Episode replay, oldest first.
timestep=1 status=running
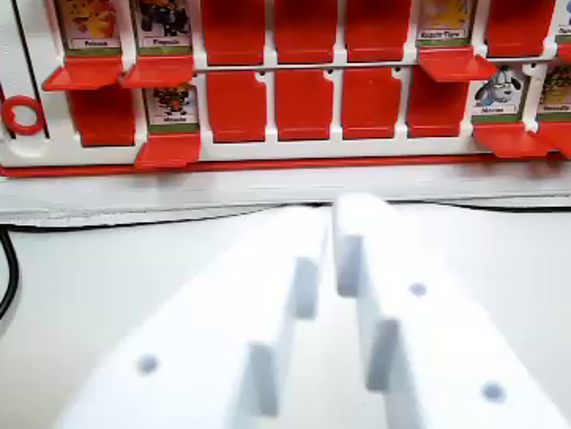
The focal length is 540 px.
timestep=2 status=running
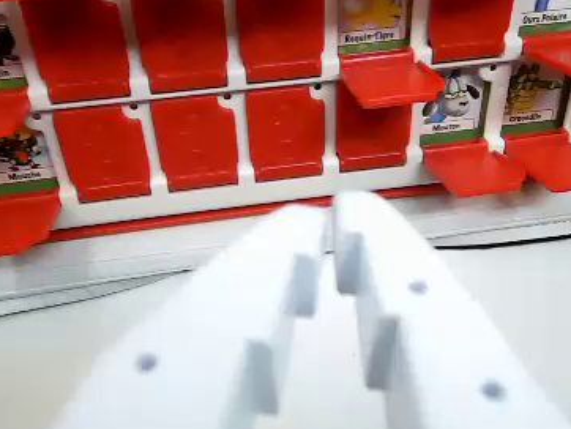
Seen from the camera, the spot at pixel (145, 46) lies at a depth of 7 inches.
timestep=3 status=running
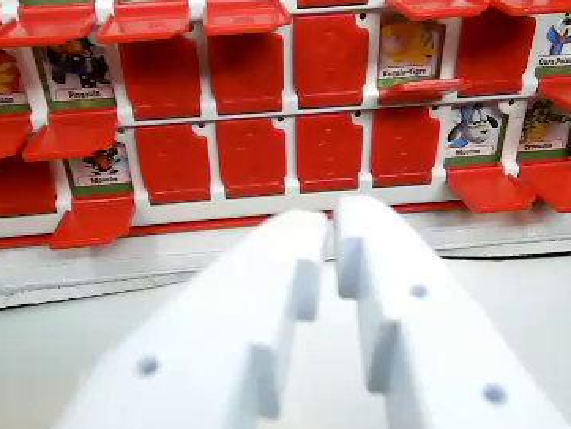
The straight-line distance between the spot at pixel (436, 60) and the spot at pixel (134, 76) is 5 inches.
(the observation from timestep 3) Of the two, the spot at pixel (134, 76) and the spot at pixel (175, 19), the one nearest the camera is the spot at pixel (175, 19).
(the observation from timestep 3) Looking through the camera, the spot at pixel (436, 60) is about 8 inches away.
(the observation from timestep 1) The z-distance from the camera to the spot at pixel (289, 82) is 10 inches.
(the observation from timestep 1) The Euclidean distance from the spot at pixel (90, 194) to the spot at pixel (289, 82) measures 5 inches.
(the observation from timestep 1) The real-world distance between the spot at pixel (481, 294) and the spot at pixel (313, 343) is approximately 3 inches.
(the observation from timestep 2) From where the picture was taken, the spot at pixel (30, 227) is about 7 inches away.
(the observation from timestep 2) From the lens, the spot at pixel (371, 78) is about 7 inches away.
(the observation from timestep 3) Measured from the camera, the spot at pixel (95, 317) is 10 inches away.
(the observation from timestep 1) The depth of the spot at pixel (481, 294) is 11 inches.
